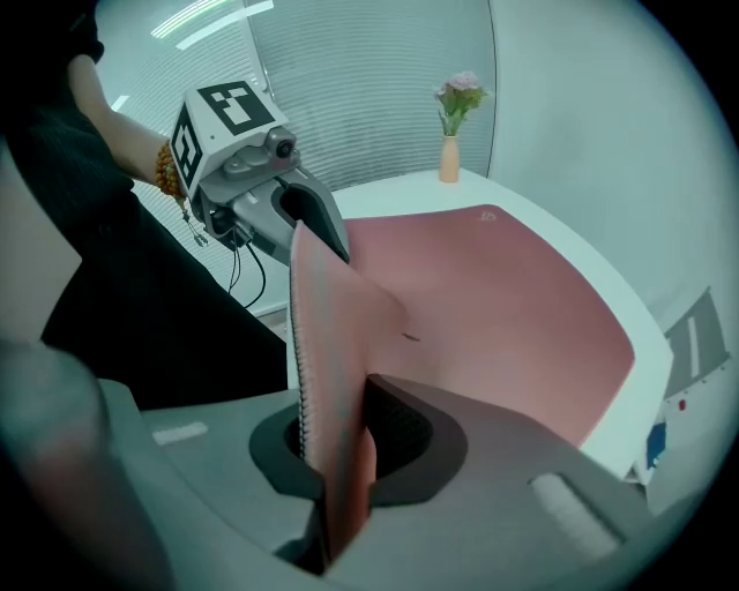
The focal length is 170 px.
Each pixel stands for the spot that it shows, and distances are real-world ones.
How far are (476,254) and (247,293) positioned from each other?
45.95 inches

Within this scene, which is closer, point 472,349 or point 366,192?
point 472,349

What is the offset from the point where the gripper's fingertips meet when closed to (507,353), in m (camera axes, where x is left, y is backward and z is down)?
(-0.150, -0.042, 0.011)

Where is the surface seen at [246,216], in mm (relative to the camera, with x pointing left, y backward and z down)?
(88, -102, -54)

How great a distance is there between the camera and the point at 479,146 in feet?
2.163

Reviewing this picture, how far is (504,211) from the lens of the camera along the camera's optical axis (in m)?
0.299

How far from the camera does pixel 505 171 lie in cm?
70.0

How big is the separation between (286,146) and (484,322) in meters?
0.257

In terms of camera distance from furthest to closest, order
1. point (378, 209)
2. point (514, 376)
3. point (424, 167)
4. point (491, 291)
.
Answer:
point (424, 167) > point (378, 209) > point (491, 291) > point (514, 376)

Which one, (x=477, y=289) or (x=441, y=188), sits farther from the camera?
(x=441, y=188)

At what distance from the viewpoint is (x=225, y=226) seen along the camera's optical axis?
4.59 inches

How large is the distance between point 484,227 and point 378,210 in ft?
0.732

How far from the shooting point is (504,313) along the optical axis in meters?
0.176

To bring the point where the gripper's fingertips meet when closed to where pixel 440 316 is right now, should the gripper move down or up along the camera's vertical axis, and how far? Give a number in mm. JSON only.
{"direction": "up", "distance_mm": 26}

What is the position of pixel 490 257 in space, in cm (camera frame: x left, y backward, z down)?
(-18.0, -22.9, -5.2)

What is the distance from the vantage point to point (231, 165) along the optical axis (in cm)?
8.8

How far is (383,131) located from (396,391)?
0.882 metres

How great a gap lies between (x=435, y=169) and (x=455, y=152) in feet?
1.471

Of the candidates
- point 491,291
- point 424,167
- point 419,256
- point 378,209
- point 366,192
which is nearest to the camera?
point 491,291

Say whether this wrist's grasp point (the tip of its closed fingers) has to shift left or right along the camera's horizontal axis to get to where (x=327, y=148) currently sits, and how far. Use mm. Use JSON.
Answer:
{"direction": "left", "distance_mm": 169}

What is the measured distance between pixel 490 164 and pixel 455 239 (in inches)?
38.44

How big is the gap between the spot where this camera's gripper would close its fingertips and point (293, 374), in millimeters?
103

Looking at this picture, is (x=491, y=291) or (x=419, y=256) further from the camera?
(x=419, y=256)

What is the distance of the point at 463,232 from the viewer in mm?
271

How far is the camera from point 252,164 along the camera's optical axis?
0.097 m

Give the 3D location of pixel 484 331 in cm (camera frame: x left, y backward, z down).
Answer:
(-12.4, -16.8, 4.3)

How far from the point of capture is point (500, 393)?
0.420 ft
